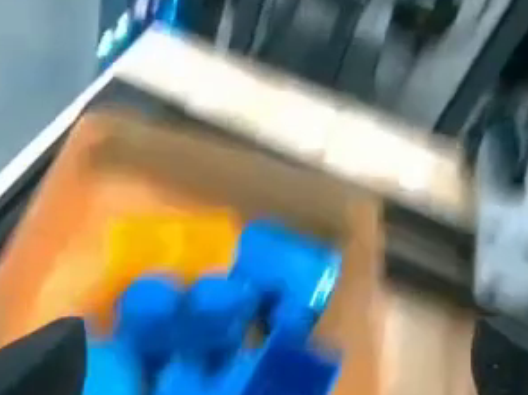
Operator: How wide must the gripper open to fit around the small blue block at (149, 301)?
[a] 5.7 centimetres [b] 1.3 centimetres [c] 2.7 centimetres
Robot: [c]
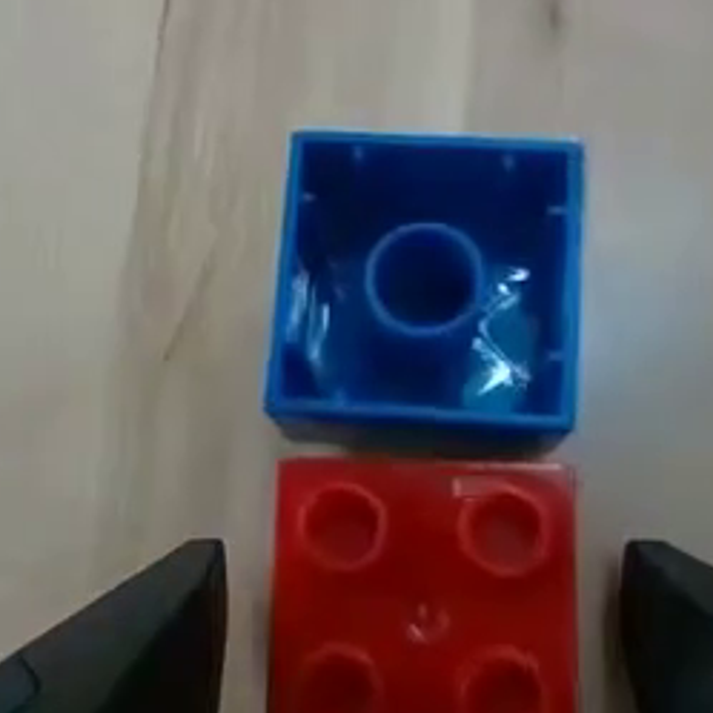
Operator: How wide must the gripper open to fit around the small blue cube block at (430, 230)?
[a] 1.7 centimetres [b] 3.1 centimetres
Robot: [b]
